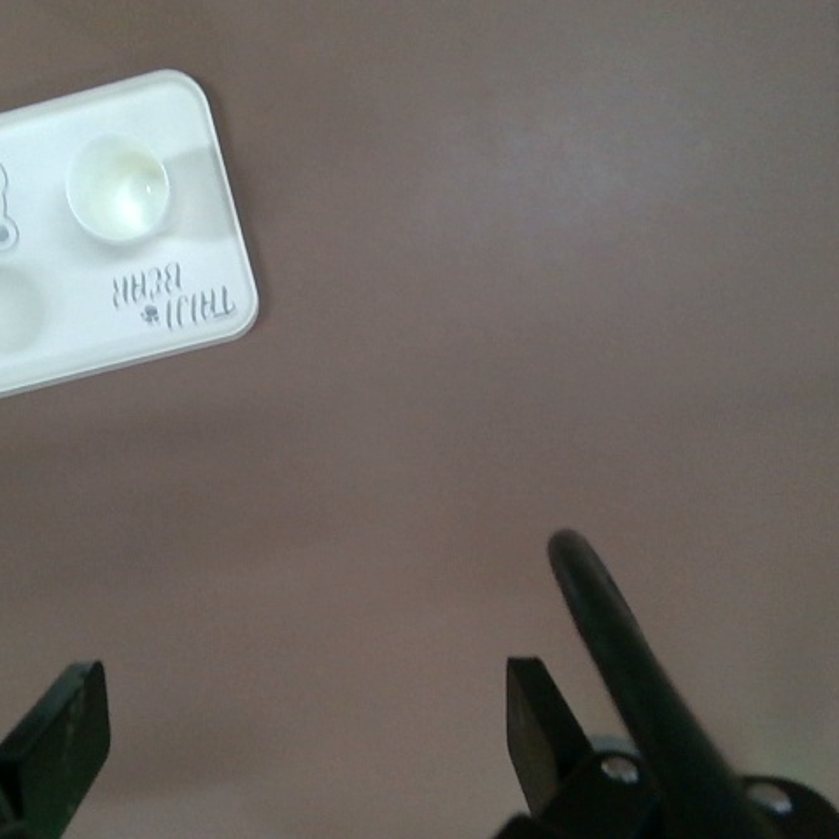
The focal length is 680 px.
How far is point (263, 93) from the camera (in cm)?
55.5
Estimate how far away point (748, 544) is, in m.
0.626
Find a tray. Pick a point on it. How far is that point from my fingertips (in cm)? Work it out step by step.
Where the fingertips would meet: at (305, 668), depth ≈ 16.4 cm
Tray: at (84, 305), depth ≈ 58.7 cm
Ahead = object depth - fingertip depth = 58.7 - 16.4 = 42.3 cm
Right of the fingertips ≈ -22.0 cm
Down from the fingertips ≈ -16.2 cm
Straight-line distance = √(ahead² + right² + down²) = √(42.3² + (-22.0)² + (-16.2)²) = 50.4 cm
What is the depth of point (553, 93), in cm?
55.2
